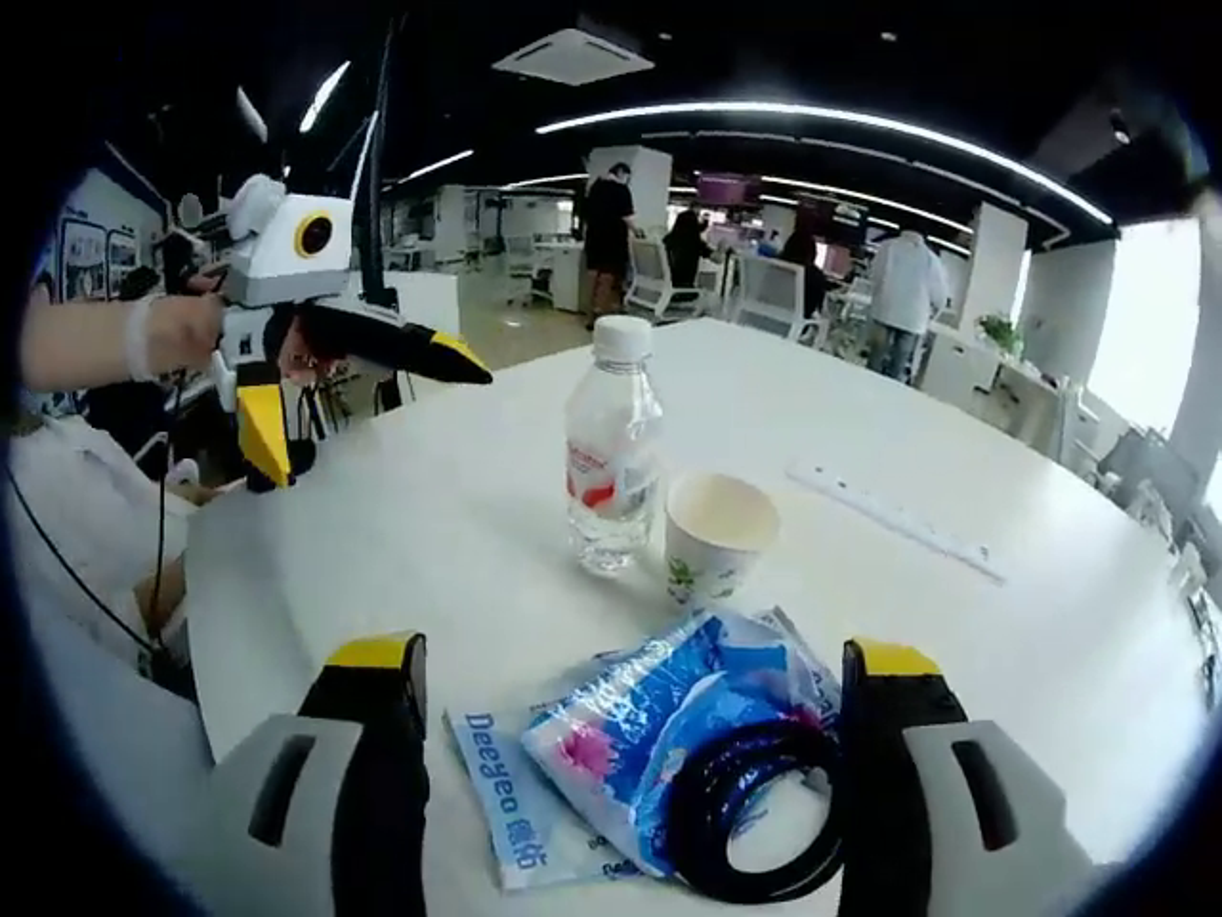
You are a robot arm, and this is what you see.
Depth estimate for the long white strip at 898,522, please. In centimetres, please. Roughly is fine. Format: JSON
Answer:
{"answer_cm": 36}
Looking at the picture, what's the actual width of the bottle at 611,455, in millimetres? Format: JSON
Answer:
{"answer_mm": 53}
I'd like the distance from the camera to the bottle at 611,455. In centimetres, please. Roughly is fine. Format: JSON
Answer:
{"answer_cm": 22}
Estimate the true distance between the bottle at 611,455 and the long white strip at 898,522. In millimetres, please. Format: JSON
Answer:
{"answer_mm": 330}
